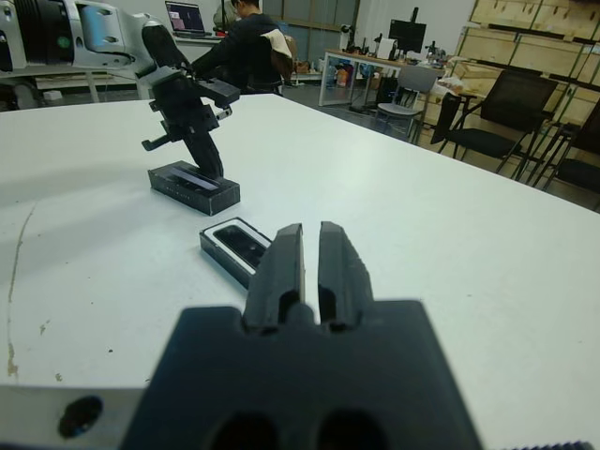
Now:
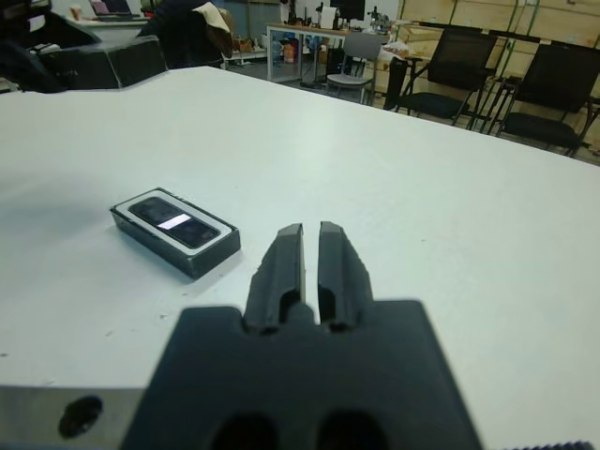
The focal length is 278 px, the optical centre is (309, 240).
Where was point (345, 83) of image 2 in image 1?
[394, 113]
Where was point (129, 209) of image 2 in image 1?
[214, 234]
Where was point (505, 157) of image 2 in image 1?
[558, 217]
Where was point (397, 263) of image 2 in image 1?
[443, 317]
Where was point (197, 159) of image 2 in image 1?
[263, 188]
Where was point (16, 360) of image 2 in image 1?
[118, 356]
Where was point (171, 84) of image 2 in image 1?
[240, 109]
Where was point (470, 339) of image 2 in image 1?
[509, 403]
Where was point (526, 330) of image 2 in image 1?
[563, 402]
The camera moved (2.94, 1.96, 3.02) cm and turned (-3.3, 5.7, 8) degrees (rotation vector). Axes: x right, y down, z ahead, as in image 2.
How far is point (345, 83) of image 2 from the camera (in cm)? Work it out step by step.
Same point in image 1: (394, 113)
Lens distortion: small
With the camera's turn undone = (394, 113) rotated by (3.3, -5.7, -8) degrees = (347, 87)
Shift in y = 87 - 83 = 4 px, too small to triangulate
Estimated depth ≈ 252.4 cm
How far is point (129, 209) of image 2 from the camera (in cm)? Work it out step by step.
Same point in image 1: (214, 234)
Lens distortion: small
With the camera's turn undone = (214, 234) rotated by (3.3, -5.7, -8) degrees = (181, 233)
Shift in x = 181 - 129 = 52 px
Pixels from centre = 181 - 309 = -128 px
Depth = (focal length × move right - pixels from centre × move ahead) / shift = (278 × 2.94 - (-128) × 3.02) / 52 = (817.32 - (-386.56)) / 52 = 1203.88 / 52 = 23.2 cm
